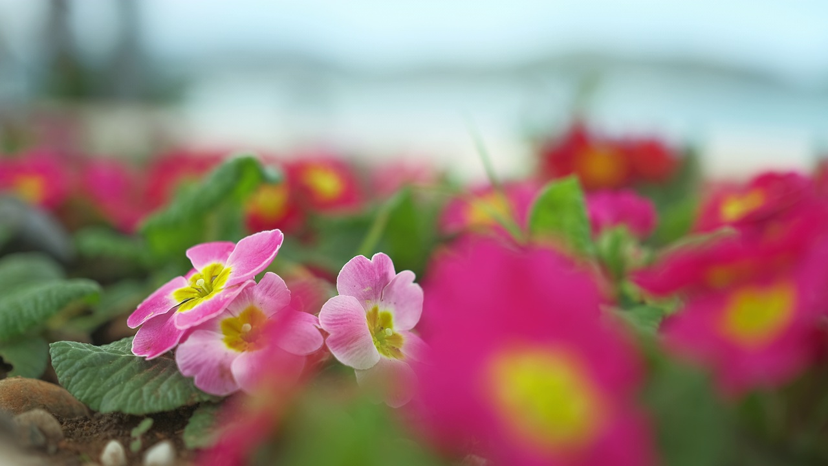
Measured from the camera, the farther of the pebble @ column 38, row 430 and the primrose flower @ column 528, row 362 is the pebble.
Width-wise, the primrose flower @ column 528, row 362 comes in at 43 mm.
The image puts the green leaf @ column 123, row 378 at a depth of 202 mm.
